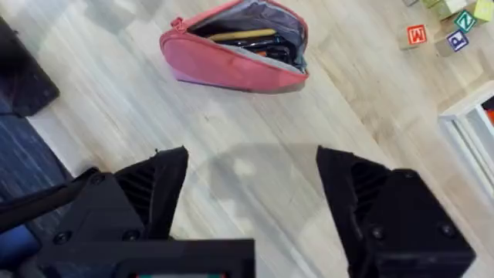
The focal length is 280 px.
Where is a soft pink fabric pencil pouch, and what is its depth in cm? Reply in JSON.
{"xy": [208, 62], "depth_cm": 40.8}
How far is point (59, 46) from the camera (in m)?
0.47
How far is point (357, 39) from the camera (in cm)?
48.8
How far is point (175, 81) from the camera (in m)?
0.48
